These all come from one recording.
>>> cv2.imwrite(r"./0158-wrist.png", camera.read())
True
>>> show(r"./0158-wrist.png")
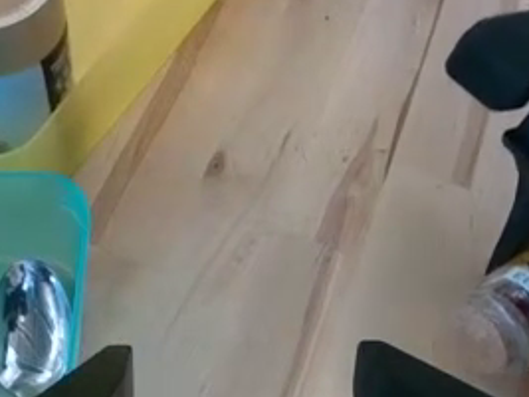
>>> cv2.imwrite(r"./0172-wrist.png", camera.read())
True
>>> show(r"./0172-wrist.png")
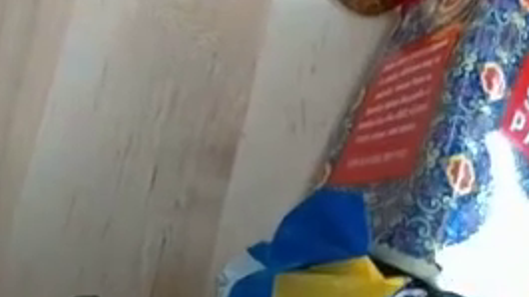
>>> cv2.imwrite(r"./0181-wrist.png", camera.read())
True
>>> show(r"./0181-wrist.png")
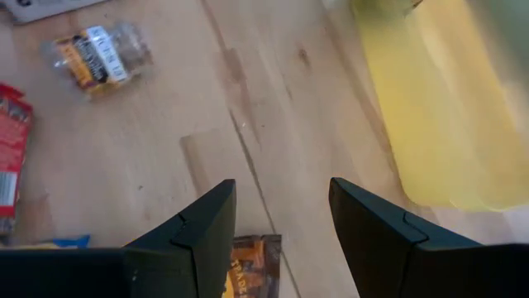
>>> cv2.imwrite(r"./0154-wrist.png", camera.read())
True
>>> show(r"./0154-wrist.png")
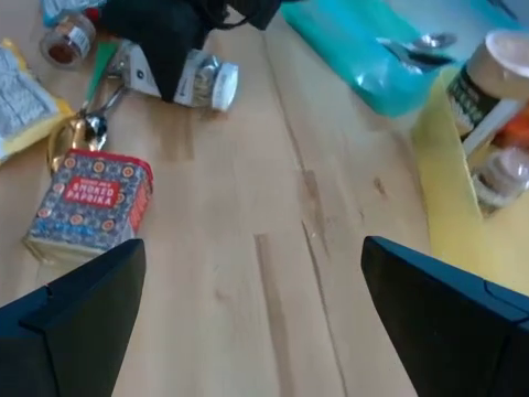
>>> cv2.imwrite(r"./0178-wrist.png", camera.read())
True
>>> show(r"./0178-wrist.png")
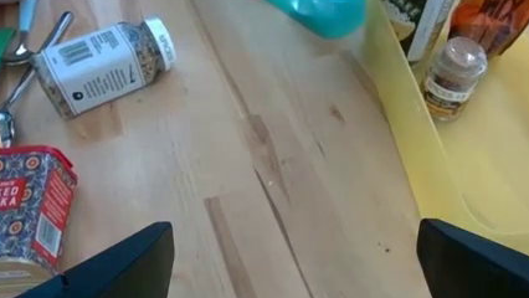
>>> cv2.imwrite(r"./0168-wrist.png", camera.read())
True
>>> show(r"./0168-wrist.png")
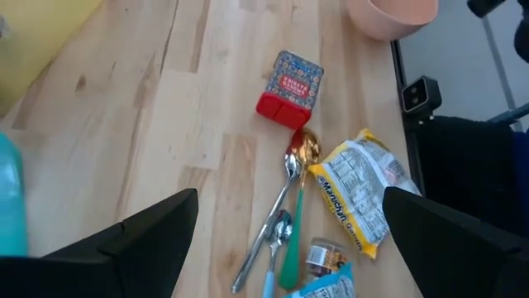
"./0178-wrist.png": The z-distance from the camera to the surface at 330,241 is 274 mm.
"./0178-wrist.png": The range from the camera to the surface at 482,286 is 84 mm.
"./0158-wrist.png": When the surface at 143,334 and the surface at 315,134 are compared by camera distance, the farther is the surface at 315,134.
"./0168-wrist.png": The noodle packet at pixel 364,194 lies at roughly 312 mm from the camera.
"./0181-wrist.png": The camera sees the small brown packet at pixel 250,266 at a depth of 181 mm.
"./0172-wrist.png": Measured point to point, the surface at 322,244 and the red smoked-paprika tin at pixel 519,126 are 51 mm apart.
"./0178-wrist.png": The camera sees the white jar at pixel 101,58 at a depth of 321 mm.
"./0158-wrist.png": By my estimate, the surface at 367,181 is 347 mm from the camera.
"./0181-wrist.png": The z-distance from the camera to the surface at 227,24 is 237 mm.
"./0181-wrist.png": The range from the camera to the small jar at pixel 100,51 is 163 mm.
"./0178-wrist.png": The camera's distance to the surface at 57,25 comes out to 407 mm.
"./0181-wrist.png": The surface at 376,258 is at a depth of 77 mm.
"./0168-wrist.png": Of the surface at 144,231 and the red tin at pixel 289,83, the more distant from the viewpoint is the red tin at pixel 289,83.
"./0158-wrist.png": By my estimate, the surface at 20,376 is 246 mm from the camera.
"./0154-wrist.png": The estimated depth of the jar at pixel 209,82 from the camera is 329 mm.
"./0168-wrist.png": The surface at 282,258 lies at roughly 298 mm from the camera.
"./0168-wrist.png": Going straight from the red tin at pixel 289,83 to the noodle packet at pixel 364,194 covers 162 mm.
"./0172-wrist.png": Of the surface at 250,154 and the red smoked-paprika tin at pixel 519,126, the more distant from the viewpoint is the surface at 250,154.
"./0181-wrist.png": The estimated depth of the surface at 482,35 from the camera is 319 mm.
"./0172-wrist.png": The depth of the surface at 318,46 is 167 mm.
